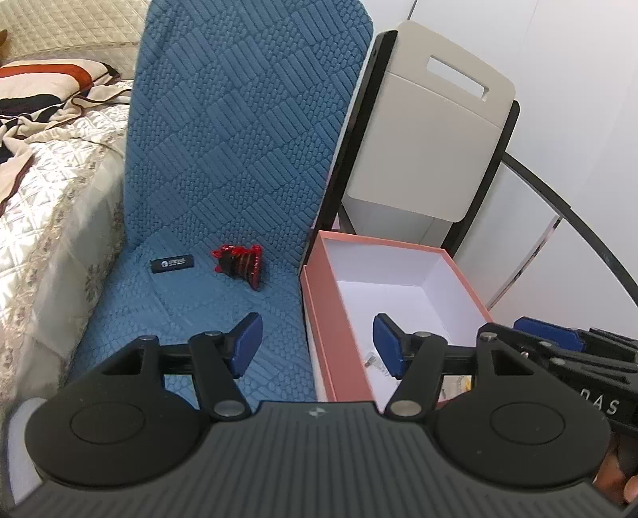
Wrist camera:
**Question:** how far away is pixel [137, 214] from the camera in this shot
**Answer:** roughly 46.6 cm

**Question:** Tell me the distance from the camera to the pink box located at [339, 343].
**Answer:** roughly 38.7 cm

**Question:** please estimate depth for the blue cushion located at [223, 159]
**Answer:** roughly 45.0 cm

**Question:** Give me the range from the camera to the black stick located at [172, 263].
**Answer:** roughly 50.2 cm

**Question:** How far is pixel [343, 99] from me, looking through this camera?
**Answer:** roughly 41.4 cm

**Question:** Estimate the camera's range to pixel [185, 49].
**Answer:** roughly 33.3 cm

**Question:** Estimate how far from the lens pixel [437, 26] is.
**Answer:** roughly 81.9 cm

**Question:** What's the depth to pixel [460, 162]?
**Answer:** roughly 52.0 cm

